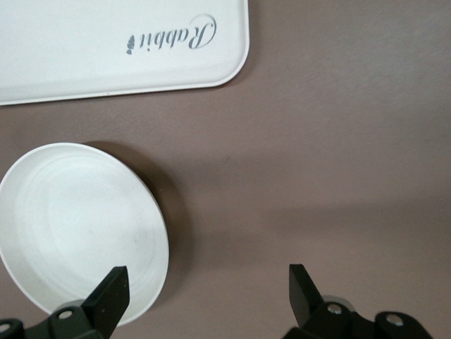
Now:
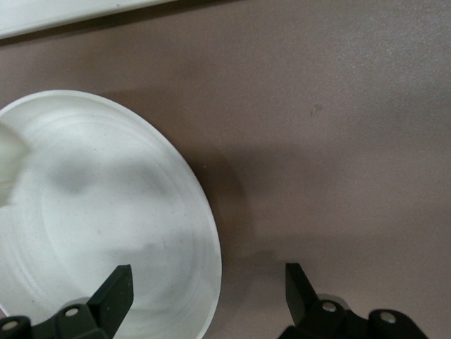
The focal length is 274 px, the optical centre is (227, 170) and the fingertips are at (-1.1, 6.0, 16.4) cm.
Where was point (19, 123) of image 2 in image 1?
[32, 163]
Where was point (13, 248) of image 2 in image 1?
[26, 243]
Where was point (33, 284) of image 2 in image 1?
[40, 269]
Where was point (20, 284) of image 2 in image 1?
[31, 269]
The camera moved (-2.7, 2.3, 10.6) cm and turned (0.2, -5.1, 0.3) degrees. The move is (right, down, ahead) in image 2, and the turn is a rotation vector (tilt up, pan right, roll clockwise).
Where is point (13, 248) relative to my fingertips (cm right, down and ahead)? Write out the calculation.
Same point in image 1: (26, 243)
Lens distortion: small
Corrected for the turn = (26, 243) rotated by (-0.2, 5.1, -0.3) degrees = (61, 241)
Disparity in x = 61 - 13 = 48 px
Pixels from centre = 61 - 227 = -166 px
Depth = (focal length × move right - pixels from centre × move ahead) / disparity = (274 × (-2.7) - (-166) × 10.6) / 48 = (-739.8 - (-1759.6)) / 48 = 1019.8 / 48 = 21.2 cm
Right of the camera ≈ -16.8 cm
Down from the camera ≈ 6.1 cm
Offset = (right, down, depth) - fingertips = (-16.8, 6.1, 21.2) - (-1.1, 6.0, 16.4) = (-15.7, 0.1, 4.8) cm
If I closed now, would that point be between the fingertips? no
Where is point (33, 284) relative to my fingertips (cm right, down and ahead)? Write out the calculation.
Same point in image 1: (40, 269)
Lens distortion: small
Corrected for the turn = (40, 269) rotated by (-0.2, 5.1, -0.3) degrees = (74, 266)
Disparity in x = 74 - 33 = 41 px
Pixels from centre = 74 - 227 = -153 px
Depth = (focal length × move right - pixels from centre × move ahead) / disparity = (274 × (-2.7) - (-153) × 10.6) / 41 = (-739.8 - (-1621.8)) / 41 = 882 / 41 = 21.5 cm
Right of the camera ≈ -15.4 cm
Down from the camera ≈ 9.1 cm
Offset = (right, down, depth) - fingertips = (-15.4, 9.1, 21.5) - (-1.1, 6.0, 16.4) = (-14.3, 3.1, 5.1) cm
If I closed now, would that point be between the fingertips? no
